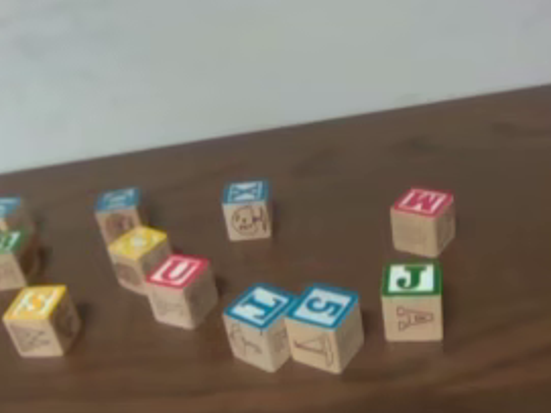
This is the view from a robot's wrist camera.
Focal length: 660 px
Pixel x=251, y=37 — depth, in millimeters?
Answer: Around 587 millimeters.
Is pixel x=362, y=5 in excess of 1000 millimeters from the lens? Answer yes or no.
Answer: No
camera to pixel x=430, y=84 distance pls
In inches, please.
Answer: I'd estimate 24 inches.
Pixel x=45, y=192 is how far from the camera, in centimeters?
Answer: Roughly 59 centimeters.
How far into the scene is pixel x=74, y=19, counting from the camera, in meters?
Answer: About 0.57 meters from the camera.
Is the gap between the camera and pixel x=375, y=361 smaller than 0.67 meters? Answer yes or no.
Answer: Yes
